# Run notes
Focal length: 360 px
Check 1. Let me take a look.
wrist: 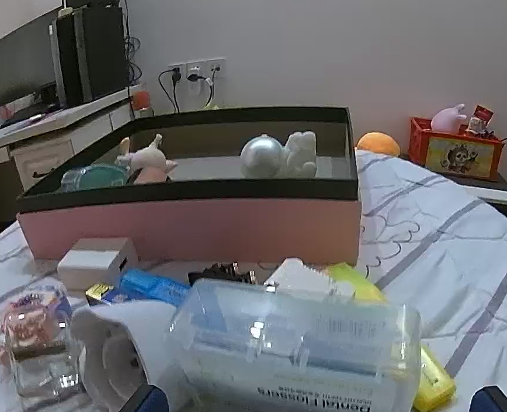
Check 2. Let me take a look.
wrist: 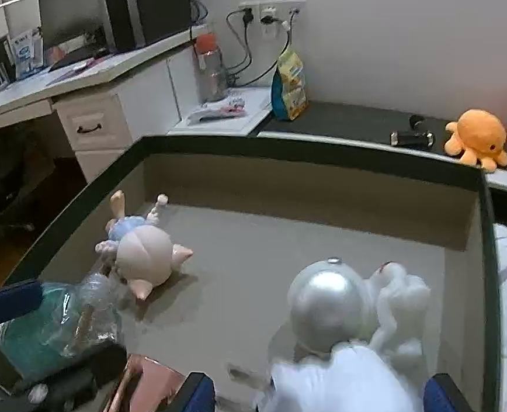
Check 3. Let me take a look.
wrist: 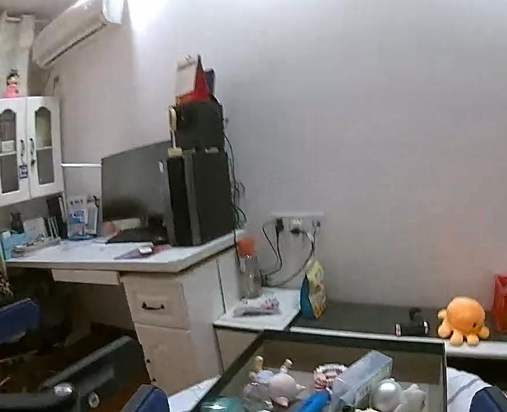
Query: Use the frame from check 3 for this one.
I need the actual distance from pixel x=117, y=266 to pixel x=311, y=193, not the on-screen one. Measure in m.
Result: approx 0.837 metres
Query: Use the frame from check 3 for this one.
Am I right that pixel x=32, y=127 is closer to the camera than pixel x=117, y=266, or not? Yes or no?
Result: No.
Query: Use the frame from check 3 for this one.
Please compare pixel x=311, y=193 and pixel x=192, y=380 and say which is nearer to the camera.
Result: I'd say pixel x=192, y=380.
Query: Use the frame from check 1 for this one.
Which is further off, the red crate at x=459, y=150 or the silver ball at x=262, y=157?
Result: The farther one is the red crate.
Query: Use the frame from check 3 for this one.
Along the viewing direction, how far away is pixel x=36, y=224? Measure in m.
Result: Around 2.180 metres.
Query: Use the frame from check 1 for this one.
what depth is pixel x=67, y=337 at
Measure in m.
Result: About 0.169 metres from the camera.
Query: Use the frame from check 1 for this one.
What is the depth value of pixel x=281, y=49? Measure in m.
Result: About 1.288 metres.
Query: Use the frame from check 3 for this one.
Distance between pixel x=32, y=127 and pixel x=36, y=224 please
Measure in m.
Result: They're about 0.652 metres apart.
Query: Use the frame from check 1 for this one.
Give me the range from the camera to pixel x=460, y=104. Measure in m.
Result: The camera is 1.098 metres from pixel x=460, y=104.
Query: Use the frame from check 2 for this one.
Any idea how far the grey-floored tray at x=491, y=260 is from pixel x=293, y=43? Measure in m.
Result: They're about 1.180 metres apart.
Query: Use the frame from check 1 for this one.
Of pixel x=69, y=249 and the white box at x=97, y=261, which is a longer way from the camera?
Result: Pixel x=69, y=249, I'd say.
